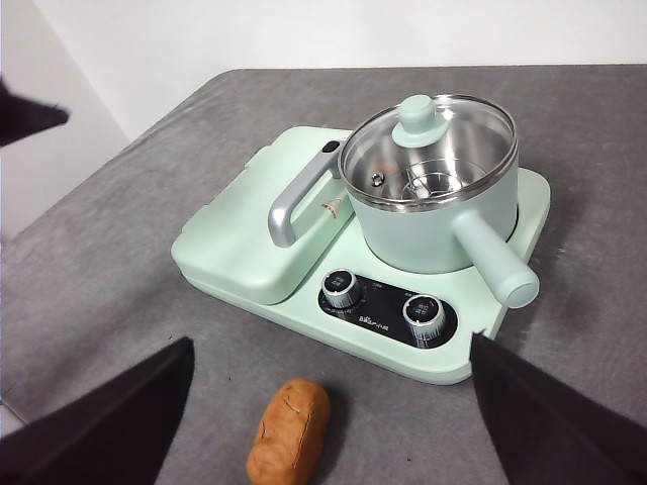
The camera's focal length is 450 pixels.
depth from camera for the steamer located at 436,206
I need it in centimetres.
The depth is 36.3 centimetres.
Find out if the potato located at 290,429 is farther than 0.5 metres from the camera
no
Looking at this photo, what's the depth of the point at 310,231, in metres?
Maybe 0.467 metres.
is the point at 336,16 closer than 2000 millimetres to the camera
yes
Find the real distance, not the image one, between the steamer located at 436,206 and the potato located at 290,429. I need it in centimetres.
21.3 centimetres or so.
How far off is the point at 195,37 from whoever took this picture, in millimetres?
Roughly 1072 millimetres.
